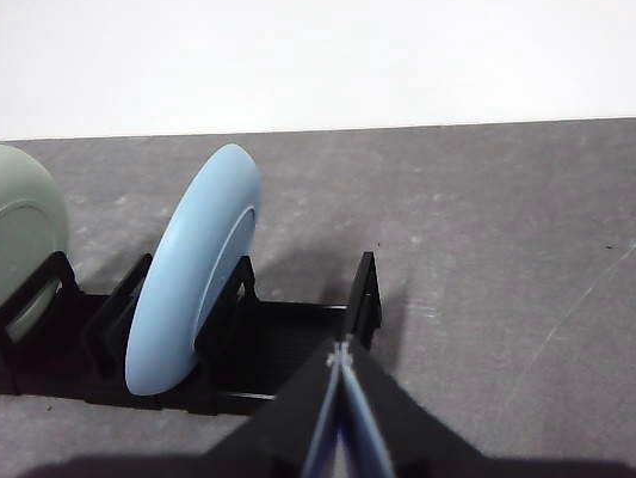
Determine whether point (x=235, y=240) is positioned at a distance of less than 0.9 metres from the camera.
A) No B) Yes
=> B) Yes
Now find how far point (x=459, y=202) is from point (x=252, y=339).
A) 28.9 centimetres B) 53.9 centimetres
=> A) 28.9 centimetres
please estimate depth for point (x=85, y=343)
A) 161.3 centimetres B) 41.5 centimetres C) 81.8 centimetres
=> B) 41.5 centimetres
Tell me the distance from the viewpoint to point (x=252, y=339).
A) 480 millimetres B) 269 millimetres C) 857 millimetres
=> A) 480 millimetres
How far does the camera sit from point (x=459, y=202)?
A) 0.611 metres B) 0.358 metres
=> A) 0.611 metres
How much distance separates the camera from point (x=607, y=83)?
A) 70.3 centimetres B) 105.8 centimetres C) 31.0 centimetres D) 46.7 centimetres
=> A) 70.3 centimetres
